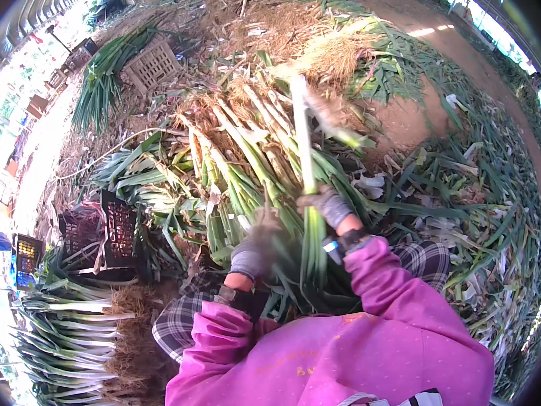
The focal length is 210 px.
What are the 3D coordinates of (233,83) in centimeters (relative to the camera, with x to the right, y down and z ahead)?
(-13.1, -43.9, 66.9)

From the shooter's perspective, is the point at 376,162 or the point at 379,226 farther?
the point at 376,162

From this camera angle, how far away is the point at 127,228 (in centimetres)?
79.4

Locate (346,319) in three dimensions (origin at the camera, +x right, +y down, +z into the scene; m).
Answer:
(0.131, 0.197, 0.298)

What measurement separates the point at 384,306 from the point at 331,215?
0.724 ft

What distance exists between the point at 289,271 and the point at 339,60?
852 millimetres

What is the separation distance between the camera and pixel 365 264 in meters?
0.356

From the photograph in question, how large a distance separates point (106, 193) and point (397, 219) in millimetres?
1265

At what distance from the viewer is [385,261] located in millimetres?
343

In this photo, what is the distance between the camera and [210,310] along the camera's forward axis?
33.4 cm

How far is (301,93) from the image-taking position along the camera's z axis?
1.691ft

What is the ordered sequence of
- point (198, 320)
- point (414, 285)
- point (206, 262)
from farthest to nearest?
point (206, 262), point (198, 320), point (414, 285)

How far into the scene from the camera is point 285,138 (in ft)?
2.163

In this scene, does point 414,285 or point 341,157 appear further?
point 341,157

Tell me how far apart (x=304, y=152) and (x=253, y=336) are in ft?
1.411

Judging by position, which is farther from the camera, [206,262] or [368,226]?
[206,262]

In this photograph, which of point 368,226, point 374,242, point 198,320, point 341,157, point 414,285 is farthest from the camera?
point 341,157

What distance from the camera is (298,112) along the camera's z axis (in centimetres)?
51.0

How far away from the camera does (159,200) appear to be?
30.44 inches

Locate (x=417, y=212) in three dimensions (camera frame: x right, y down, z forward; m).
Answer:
(0.668, 0.038, 0.771)

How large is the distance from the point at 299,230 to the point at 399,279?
319 millimetres

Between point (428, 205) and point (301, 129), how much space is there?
2.401ft

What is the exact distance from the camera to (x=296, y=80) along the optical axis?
525mm
